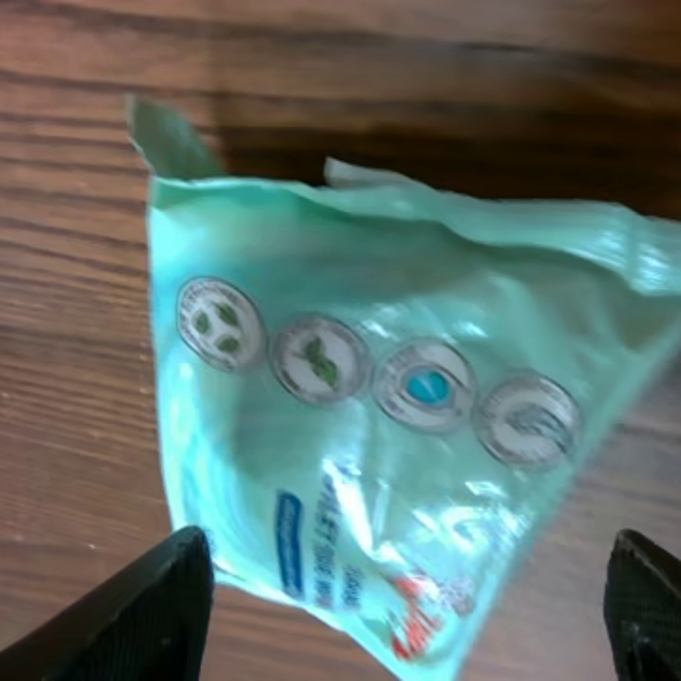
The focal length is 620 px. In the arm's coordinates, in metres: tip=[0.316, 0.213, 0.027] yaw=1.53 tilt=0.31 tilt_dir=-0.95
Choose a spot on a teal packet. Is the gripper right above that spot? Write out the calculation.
Teal packet: pixel (419, 333)
Where the gripper would land: (405, 563)
Error right in the picture ≈ -0.001 m
Error up in the picture ≈ 0.036 m
Picture right, in the arm's axes = (cos(yaw), sin(yaw)) = (cos(1.53), sin(1.53)) = (0.041, 0.999)
Picture up, in the arm's axes = (-sin(yaw), cos(yaw)) = (-0.999, 0.041)
Move = error right · picture right + error up · picture up = -0.001 · (0.041, 0.999) + 0.036 · (-0.999, 0.041) = (-0.036, 0.000) m
New position = tip + move = (0.316, 0.213) + (-0.036, 0.000) = (0.280, 0.213) m
Distance to move = √((-0.036)² + 0.000²) = 0.036 m
Lined up (within 0.02 m)? 0.036 ≥ 0.02, so no
